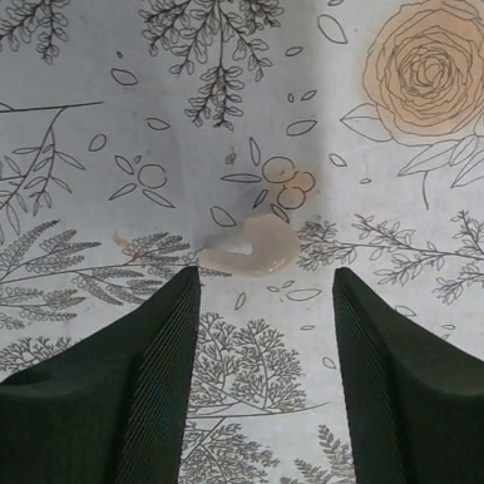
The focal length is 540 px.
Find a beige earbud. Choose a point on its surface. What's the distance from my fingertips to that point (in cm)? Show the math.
Where the fingertips would meet: at (269, 274), depth ≈ 14.9 cm
Beige earbud: at (268, 232), depth ≈ 16.4 cm
Ahead = object depth − fingertip depth = 16.4 − 14.9 = 1.5 cm
Right of the fingertips ≈ 0.0 cm
Down from the fingertips ≈ -1.1 cm
Total distance = √(ahead² + right² + down²) = √(1.5² + 0.0² + (-1.1)²) = 1.9 cm
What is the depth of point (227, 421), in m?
0.203
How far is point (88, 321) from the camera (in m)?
0.179
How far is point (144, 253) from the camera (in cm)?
16.8
